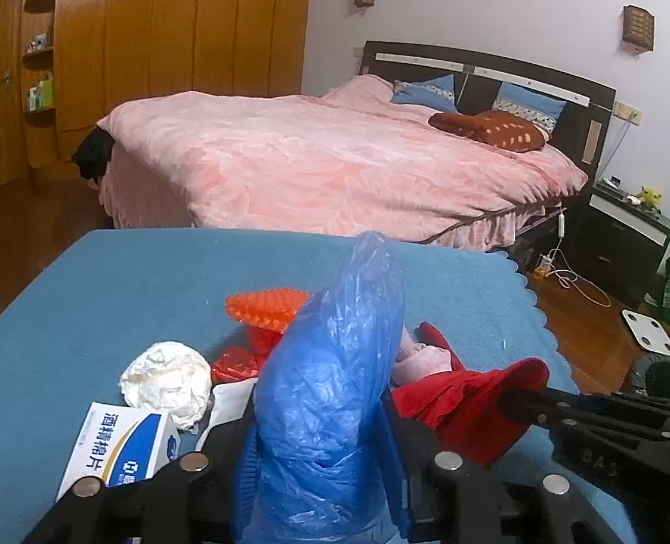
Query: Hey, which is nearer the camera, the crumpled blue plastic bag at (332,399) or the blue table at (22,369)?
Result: crumpled blue plastic bag
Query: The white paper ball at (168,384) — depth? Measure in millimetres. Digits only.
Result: 198
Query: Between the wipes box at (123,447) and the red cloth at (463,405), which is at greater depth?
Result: red cloth
